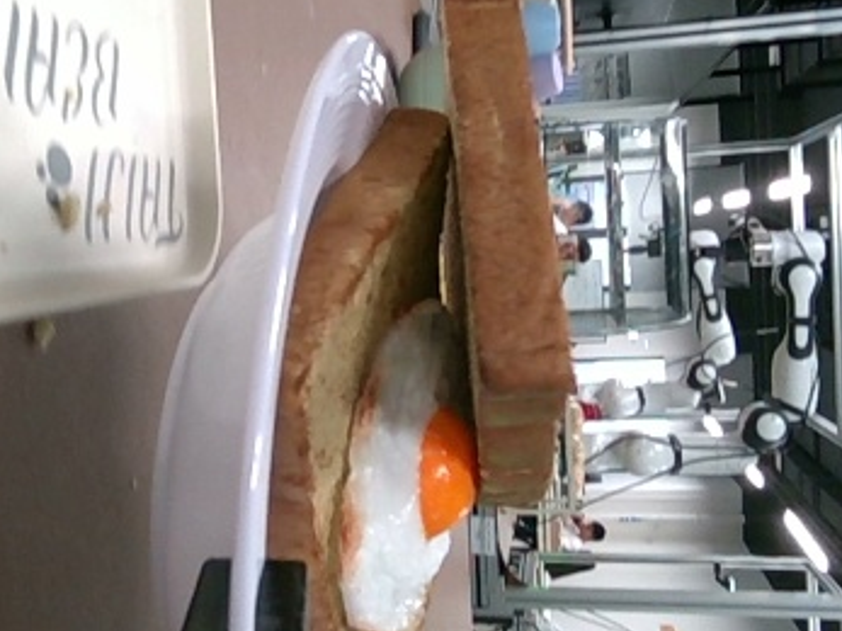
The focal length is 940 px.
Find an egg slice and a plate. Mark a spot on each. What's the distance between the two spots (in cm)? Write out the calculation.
Egg slice: at (408, 493), depth: about 19.7 cm
Plate: at (219, 396), depth: about 16.7 cm
Offset in the image plane: about 4.4 cm
Depth offset = 19.7 - 16.7 = 3.0 cm
Total distance = sqrt(offset in the image plane^2 + depth offset^2) = sqrt(4.4^2 + 3.0^2) = 5.3 cm
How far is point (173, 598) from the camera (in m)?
0.164
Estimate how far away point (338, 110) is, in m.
0.196
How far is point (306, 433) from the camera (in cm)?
17.2
